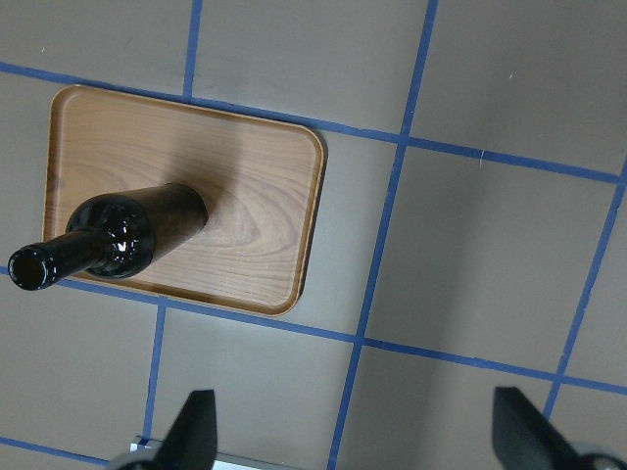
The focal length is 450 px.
Operator: What's the remaining forward stroke to the tray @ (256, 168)?
A. 36.0cm
B. 161.5cm
C. 76.2cm
Robot: A. 36.0cm
Operator: Determine the lateral and vertical displacement of the end effector required to align it with the tray in the gripper's own frame.
A. 8.0cm right and 9.6cm down
B. 8.0cm left and 9.6cm down
C. 8.0cm right and 9.6cm up
D. 8.0cm left and 9.6cm up
Robot: D. 8.0cm left and 9.6cm up
